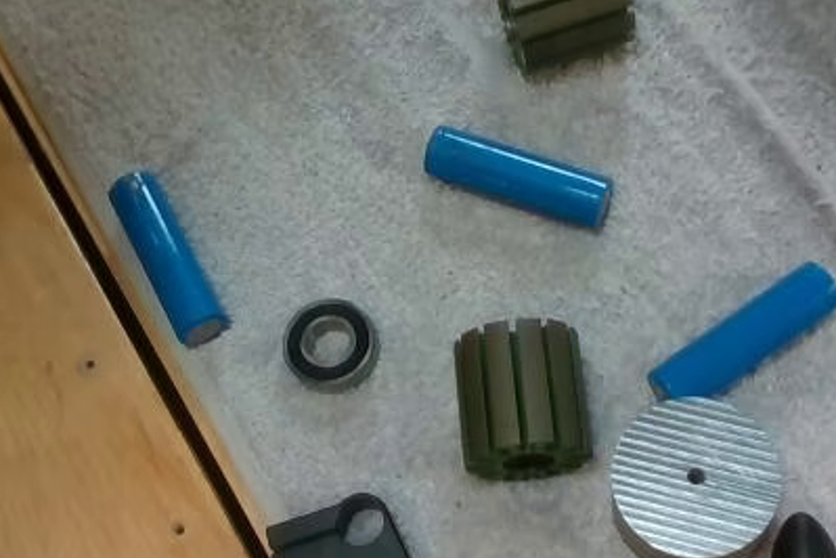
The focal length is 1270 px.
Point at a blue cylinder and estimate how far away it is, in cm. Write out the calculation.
Location: (501, 170)
Endpoints: (428, 149), (608, 206)
Span in pixels = √((608 - 428)² + (206 - 149)²) = 189 px
True span ≈ 6.5 cm
Distance from the camera = focal length × true span / span in pixels = 1270 × 6.5 / 189 = 43.7 cm
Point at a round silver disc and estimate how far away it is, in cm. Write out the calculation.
Location: (698, 479)
Endpoints: (612, 487), (782, 487)
Span in pixels = 782 - 612 = 170 px
True span ≈ 4.9 cm
Distance from the camera = focal length × true span / span in pixels = 1270 × 4.9 / 170 = 36.6 cm
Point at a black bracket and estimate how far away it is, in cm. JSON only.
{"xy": [344, 548], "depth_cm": 39.8}
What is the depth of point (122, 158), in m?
0.475
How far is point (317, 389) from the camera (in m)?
0.429
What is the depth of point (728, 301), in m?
0.424
